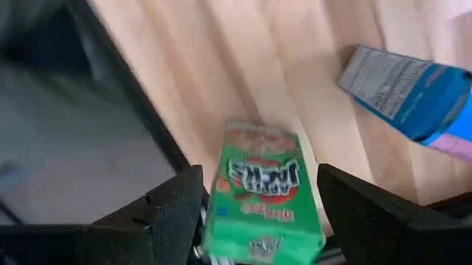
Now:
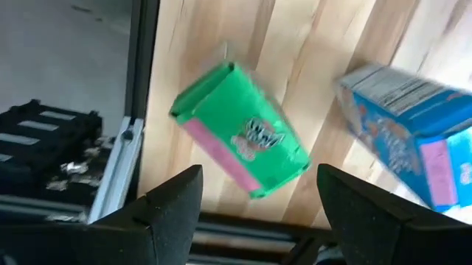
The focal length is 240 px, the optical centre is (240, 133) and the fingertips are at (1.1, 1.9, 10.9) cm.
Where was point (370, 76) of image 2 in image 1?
[360, 71]
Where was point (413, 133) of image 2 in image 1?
[410, 138]
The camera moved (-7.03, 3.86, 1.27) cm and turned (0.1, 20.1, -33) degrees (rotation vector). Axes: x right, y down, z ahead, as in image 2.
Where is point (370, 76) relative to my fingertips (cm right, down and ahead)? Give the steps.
Match in image 1: (360, 71)
Lens distortion: small
Without the rotation = (360, 71) rotated by (-0.1, -20.1, 33) degrees = (283, 123)
Shift in x = 283 - 370 = -87 px
Pixels from centre = 283 - 240 = 43 px
Depth = (focal length * move right - pixels from centre * move ahead) / shift = (240 * (-7.03) - 43 * 1.27) / (-87) = (-1687.2 - 54.61) / (-87) = -1741.81 / (-87) = 20.0 cm
Right of the camera = (x - centre x) * depth / focal length = (370 - 240) * 20.0 / 240 = 10.8 cm
Down from the camera = (y - centre y) * depth / focal length = (76 - 133) * 20.0 / 240 = -4.8 cm
Offset = (right, down, depth) - fingertips = (10.8, -4.8, 20.0) - (1.1, 1.9, 10.9) = (9.7, -6.7, 9.1) cm
Between the fingers? no
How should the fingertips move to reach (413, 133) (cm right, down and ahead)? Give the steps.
Match in image 1: (410, 138)
Lens distortion: small
Without the rotation = (410, 138) rotated by (-0.1, -20.1, 33) degrees = (285, 195)
Shift in x = 285 - 413 = -128 px
Pixels from centre = 285 - 240 = 45 px
Depth = (focal length * move right - pixels from centre * move ahead) / shift = (240 * (-7.03) - 45 * 1.27) / (-128) = (-1687.2 - 57.15) / (-128) = -1744.35 / (-128) = 13.6 cm
Right of the camera = (x - centre x) * depth / focal length = (413 - 240) * 13.6 / 240 = 9.8 cm
Down from the camera = (y - centre y) * depth / focal length = (133 - 133) * 13.6 / 240 = 0.0 cm
Offset = (right, down, depth) - fingertips = (9.8, 0.0, 13.6) - (1.1, 1.9, 10.9) = (8.7, -1.9, 2.7) cm
Between the fingers? no
